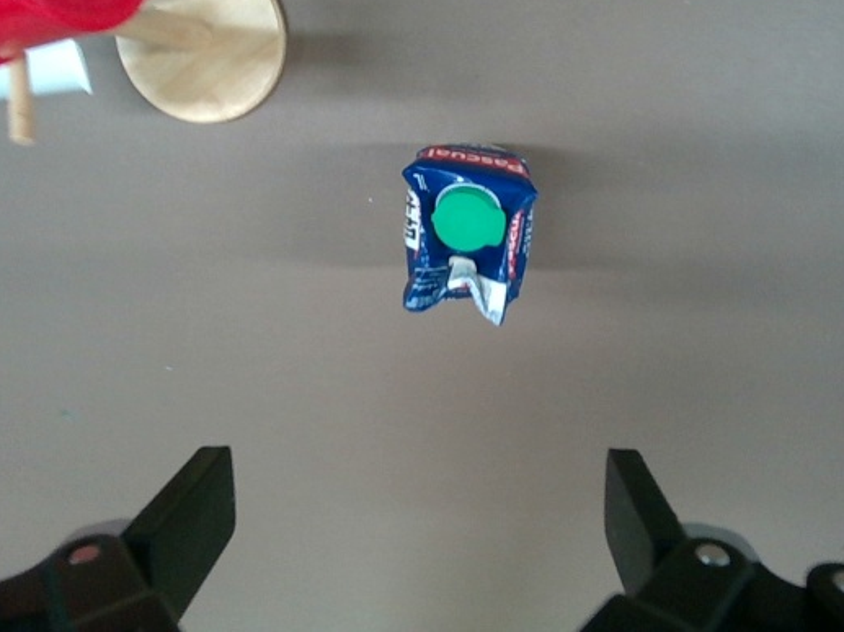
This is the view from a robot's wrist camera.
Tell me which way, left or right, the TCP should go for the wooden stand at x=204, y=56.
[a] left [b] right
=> a
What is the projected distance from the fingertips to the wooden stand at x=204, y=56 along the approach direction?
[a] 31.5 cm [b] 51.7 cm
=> a
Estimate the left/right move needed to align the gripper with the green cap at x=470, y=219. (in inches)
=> 0.6 in right
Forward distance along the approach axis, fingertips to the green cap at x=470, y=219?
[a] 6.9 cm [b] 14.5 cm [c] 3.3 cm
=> b
